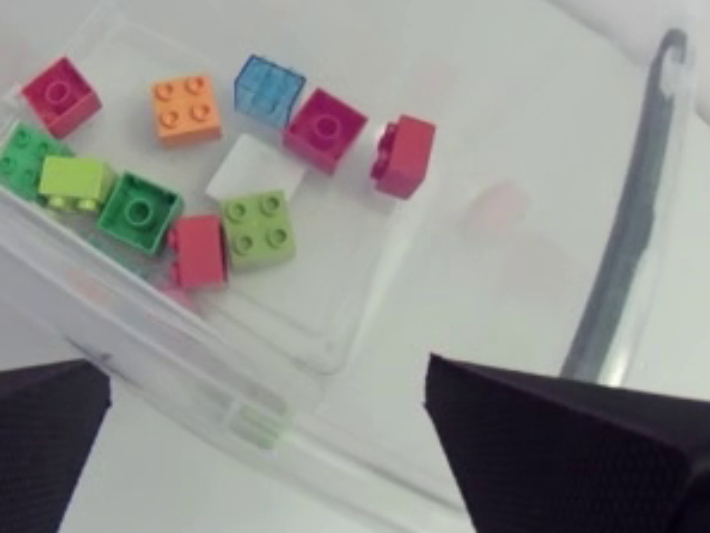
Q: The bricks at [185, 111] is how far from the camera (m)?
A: The depth is 0.275m.
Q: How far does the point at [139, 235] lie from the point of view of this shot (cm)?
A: The depth is 24.2cm.
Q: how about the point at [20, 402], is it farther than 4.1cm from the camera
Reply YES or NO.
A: YES
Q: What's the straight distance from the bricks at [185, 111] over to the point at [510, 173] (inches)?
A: Just about 8.4in.
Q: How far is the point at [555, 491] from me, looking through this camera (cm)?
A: 6.9cm from the camera.
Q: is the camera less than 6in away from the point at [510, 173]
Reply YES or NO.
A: NO
